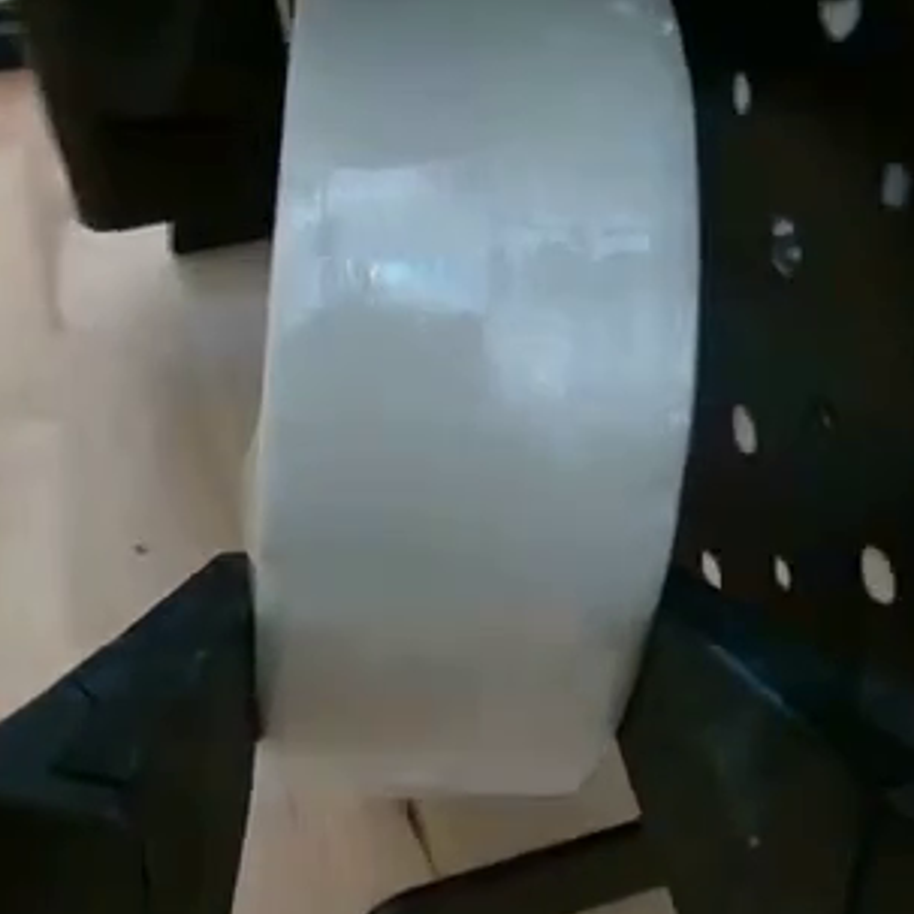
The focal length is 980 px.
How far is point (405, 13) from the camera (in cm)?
9.1
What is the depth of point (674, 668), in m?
0.08
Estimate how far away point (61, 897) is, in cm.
4.9
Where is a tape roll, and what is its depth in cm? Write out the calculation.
Pixel: (472, 435)
Edge pixels: (270, 340), (691, 378)
Size in the image = √((691 - 270)² + (378 - 340)²) = 423 px
Actual size ≈ 3.6 cm
Distance = focal length · actual size / size in the image = 980 · 3.6 / 423 = 8.3 cm
